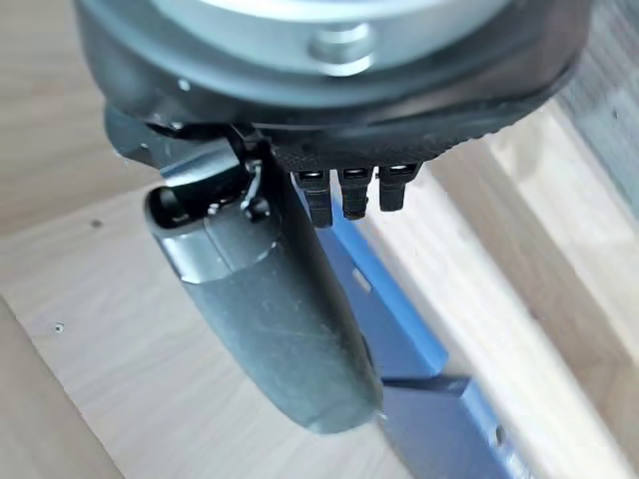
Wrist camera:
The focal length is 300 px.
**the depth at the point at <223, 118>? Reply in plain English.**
Somewhere near 4.8 centimetres.

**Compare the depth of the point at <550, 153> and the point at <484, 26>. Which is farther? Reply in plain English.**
The more distant is the point at <550, 153>.

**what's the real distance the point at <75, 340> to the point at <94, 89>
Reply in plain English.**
Close to 26.0 centimetres.

